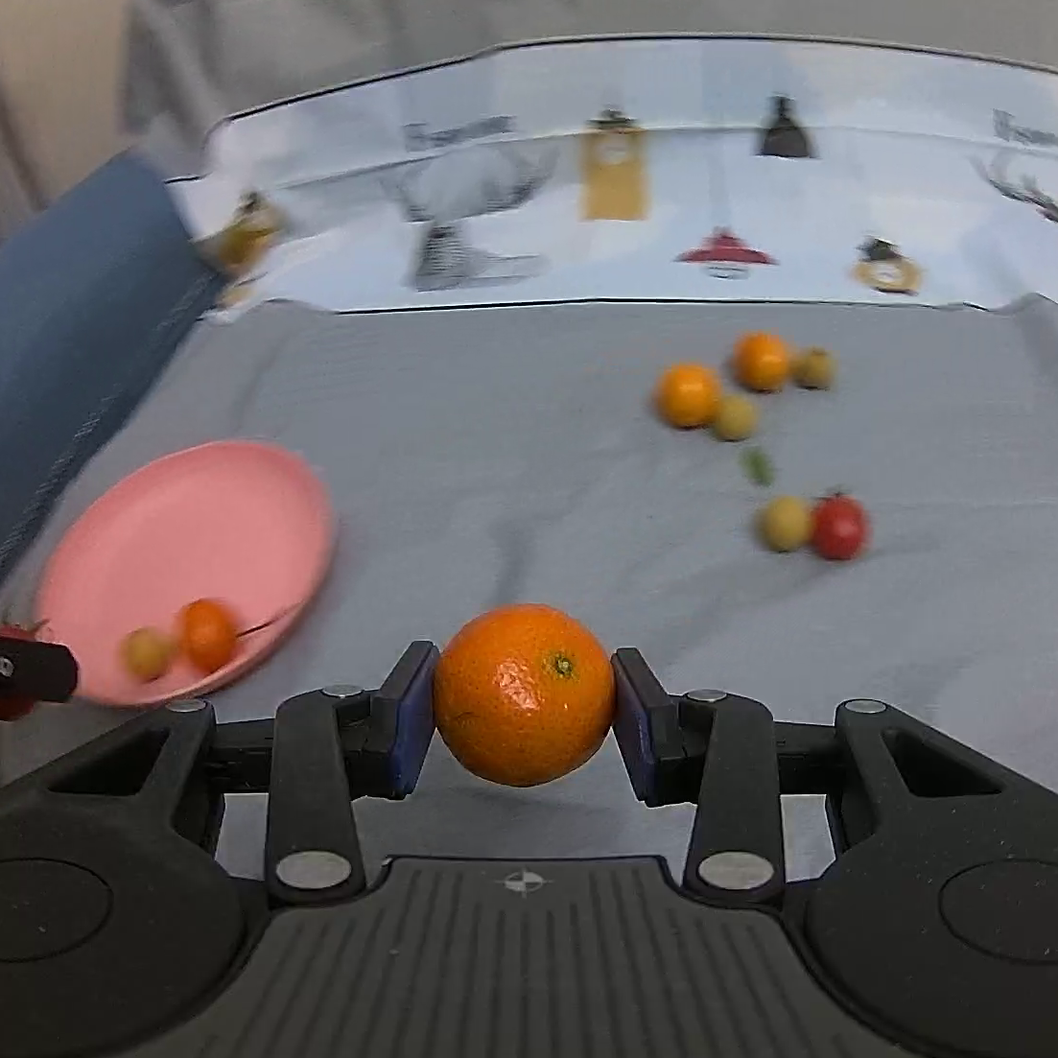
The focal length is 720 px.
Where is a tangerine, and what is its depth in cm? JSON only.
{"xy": [525, 680], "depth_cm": 11.9}
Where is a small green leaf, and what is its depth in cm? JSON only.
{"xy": [760, 468], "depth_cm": 40.1}
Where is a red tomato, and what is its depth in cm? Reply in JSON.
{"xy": [839, 524], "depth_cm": 34.0}
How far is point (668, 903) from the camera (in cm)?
5.3
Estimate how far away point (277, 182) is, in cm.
66.0
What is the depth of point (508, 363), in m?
0.510
